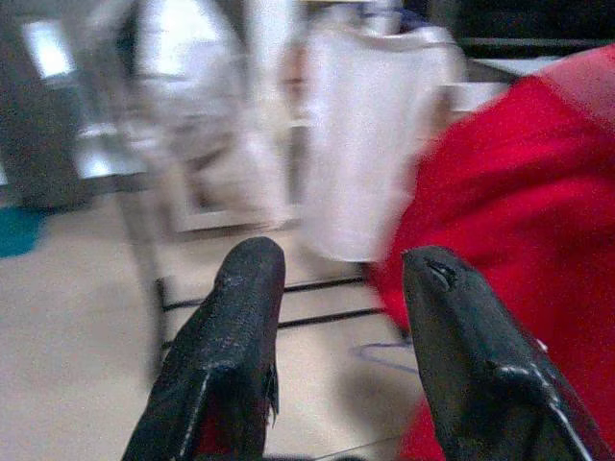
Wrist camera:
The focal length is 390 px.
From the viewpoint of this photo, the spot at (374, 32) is 769 mm away.
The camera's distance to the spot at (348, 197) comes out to 927 mm.
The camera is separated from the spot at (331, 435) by 835 mm.
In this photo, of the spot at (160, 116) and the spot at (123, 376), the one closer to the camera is the spot at (160, 116).
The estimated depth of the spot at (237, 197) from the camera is 779 mm.
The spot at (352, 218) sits 949 mm from the camera.
